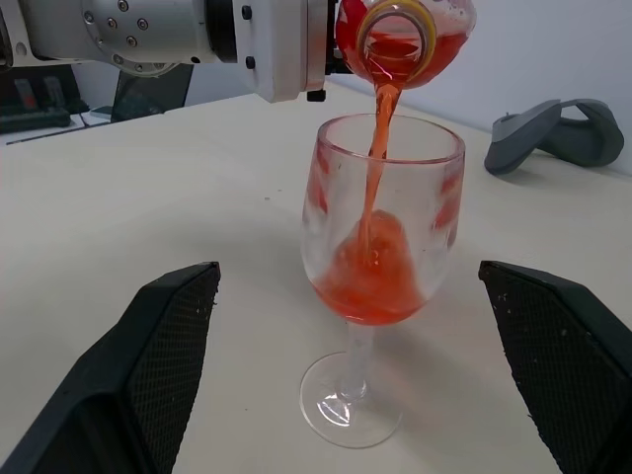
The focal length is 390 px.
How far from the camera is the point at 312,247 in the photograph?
17.9cm

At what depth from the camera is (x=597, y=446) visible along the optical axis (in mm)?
62

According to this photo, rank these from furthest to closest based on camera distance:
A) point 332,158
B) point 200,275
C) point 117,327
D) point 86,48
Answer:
1. point 86,48
2. point 332,158
3. point 200,275
4. point 117,327

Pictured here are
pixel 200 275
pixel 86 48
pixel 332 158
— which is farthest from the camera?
pixel 86 48

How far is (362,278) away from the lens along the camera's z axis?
0.560 feet

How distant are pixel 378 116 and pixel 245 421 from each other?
19.2 cm

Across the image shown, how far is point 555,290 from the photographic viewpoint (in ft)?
0.24

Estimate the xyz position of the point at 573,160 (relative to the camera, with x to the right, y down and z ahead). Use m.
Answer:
(0.369, -0.106, 0.544)

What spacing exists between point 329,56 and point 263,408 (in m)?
0.21

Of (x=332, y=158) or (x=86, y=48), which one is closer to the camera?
(x=332, y=158)

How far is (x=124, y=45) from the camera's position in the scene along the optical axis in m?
0.22

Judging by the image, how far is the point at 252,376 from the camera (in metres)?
0.26

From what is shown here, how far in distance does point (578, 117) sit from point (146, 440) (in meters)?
0.62

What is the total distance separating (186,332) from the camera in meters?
0.08

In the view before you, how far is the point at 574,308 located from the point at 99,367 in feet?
0.26

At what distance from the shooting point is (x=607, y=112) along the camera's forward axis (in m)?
0.48

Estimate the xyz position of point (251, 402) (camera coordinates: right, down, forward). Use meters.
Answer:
(-0.038, 0.106, 0.248)

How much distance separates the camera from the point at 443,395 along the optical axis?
25.6 centimetres

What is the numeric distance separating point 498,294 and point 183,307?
0.238 feet

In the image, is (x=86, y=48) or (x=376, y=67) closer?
(x=376, y=67)

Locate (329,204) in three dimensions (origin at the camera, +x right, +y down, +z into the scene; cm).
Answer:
(0.8, -1.3, 16.4)

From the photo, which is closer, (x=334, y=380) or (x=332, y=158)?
(x=332, y=158)
